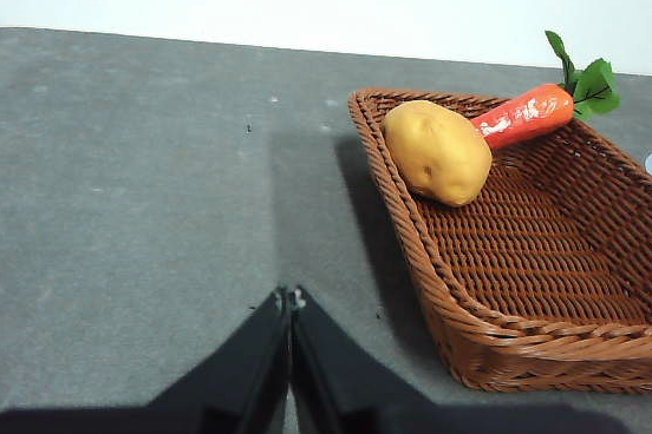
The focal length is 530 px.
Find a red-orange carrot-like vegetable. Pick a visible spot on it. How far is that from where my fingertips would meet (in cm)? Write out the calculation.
Where the fingertips would meet: at (289, 303), depth ≈ 13.3 cm
Red-orange carrot-like vegetable: at (522, 113), depth ≈ 43.5 cm
Forward = object depth − fingertip depth = 43.5 − 13.3 = 30.2 cm
Right of the fingertips ≈ 18.8 cm
Down from the fingertips ≈ -9.3 cm
Total distance = √(forward² + right² + down²) = √(30.2² + 18.8² + (-9.3)²) = 36.8 cm
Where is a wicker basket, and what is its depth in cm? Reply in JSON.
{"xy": [565, 254], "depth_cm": 37.1}
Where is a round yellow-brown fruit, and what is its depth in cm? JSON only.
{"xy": [437, 151], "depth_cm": 37.5}
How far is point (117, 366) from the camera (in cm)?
26.4
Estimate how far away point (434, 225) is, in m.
0.383
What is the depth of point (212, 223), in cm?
37.3
